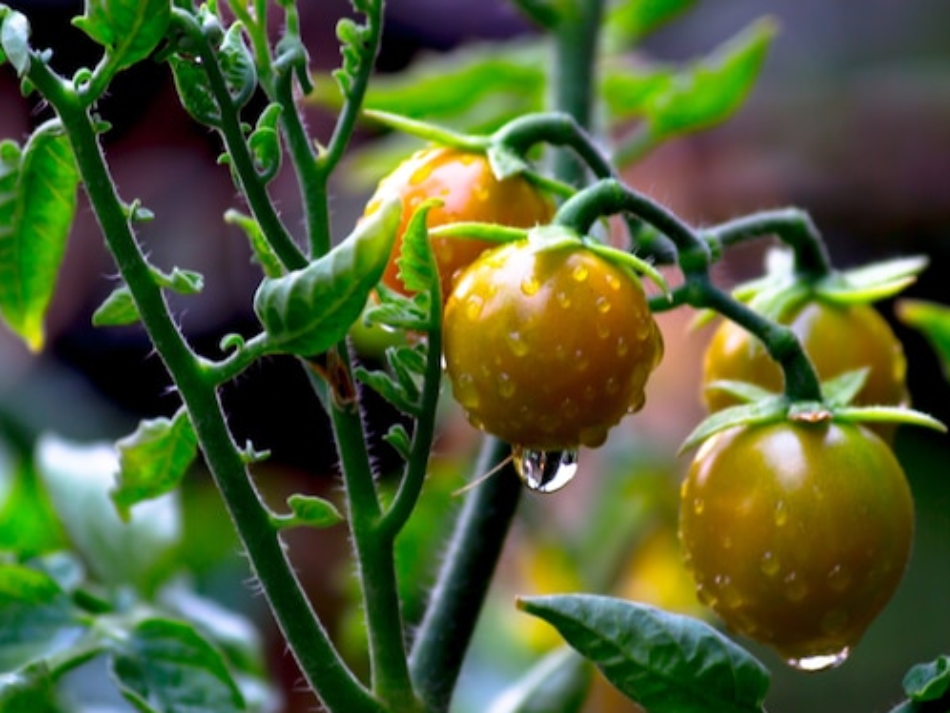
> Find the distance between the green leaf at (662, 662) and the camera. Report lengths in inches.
Approximately 9.3 in
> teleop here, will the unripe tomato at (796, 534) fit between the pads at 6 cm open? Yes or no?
Yes
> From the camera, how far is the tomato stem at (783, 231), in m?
Approximately 0.283 m
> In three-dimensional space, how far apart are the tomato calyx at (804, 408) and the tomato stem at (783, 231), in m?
Approximately 0.032 m
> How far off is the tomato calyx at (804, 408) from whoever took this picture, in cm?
Approximately 25.8 cm
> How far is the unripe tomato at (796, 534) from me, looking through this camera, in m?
Approximately 0.251 m
